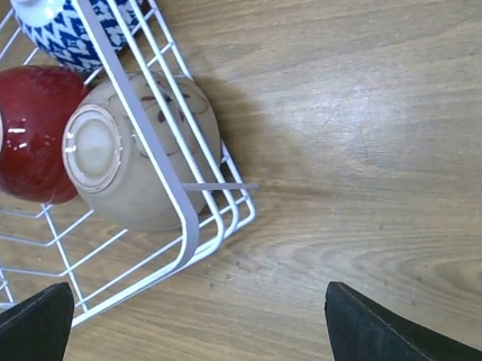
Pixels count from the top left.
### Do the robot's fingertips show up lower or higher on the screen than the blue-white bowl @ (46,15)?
lower

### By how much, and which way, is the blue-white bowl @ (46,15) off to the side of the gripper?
10.7cm left

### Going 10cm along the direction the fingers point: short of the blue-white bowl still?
yes

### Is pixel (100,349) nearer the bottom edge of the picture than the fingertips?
yes

